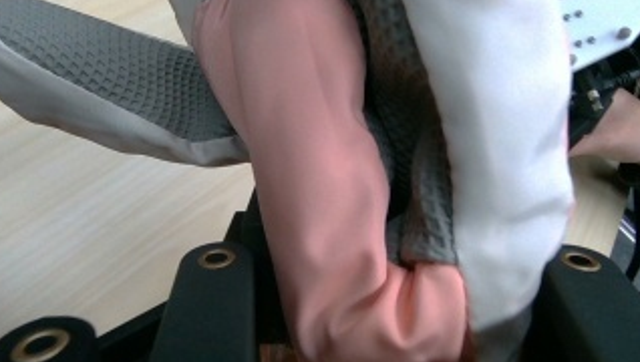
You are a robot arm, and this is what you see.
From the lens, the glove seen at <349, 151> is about 2.5 inches away.
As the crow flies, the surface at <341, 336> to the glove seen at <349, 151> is 1.1 inches.
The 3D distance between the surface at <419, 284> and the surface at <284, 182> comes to 1.0 inches.
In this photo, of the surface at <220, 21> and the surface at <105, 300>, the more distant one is the surface at <105, 300>.
